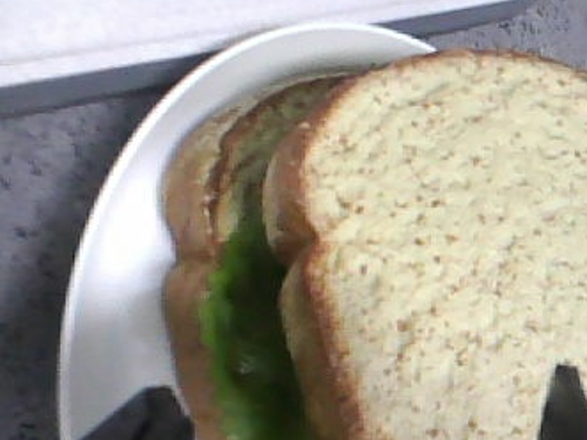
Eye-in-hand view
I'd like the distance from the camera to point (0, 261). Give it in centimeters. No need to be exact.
Roughly 19 cm.
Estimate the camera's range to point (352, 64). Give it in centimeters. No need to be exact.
23 cm, roughly.
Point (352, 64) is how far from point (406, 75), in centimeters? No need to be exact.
Looks like 5 cm.
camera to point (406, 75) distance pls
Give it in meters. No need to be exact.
I'd say 0.19 m.
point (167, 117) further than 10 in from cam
No.
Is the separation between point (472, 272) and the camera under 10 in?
Yes.
